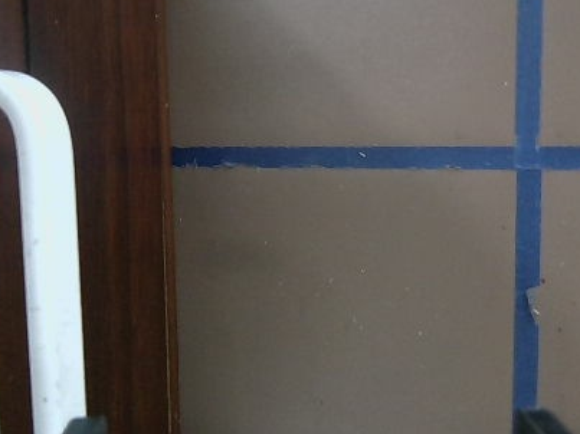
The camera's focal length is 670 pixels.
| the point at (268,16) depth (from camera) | 30 centimeters |
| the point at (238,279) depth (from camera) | 32 centimeters |
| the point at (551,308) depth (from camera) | 29 centimeters |
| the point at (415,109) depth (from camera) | 29 centimeters |
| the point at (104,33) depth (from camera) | 25 centimeters |
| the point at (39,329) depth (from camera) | 15 centimeters |
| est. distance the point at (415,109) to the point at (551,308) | 10 centimeters |
